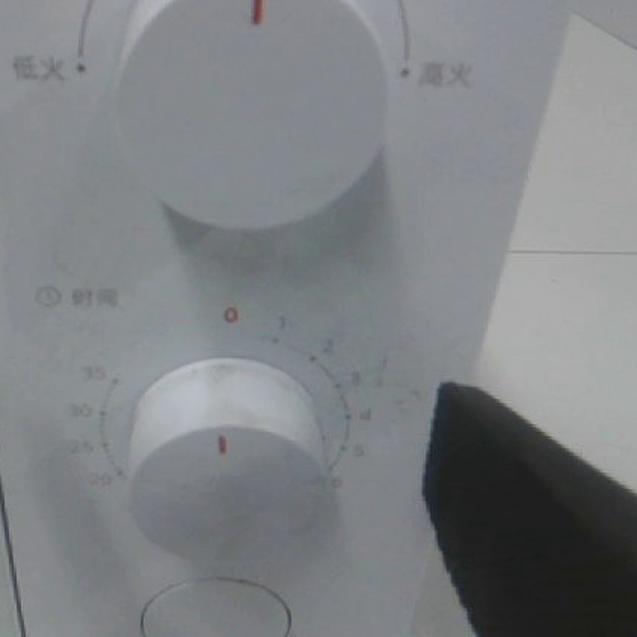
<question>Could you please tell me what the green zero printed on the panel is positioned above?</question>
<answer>The zero is actually red, and it is printed above the lower knob.</answer>
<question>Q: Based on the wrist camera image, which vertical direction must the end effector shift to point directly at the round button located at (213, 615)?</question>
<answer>down</answer>
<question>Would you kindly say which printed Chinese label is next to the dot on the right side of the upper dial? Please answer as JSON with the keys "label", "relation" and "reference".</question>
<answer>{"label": "高火", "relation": "next to", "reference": "dot on the right side of the upper dial"}</answer>
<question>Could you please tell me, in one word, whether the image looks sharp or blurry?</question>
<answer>Blurry</answer>
